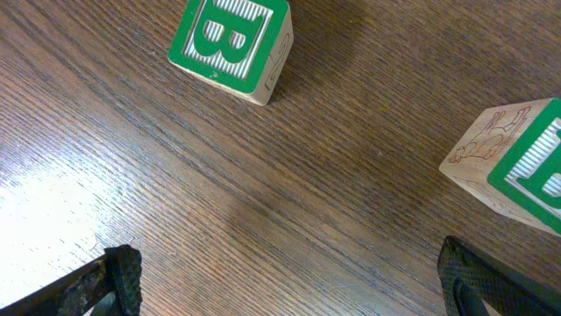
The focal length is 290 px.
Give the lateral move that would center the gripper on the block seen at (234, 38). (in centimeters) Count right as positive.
-1.4
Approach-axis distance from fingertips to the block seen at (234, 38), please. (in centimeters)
2.9
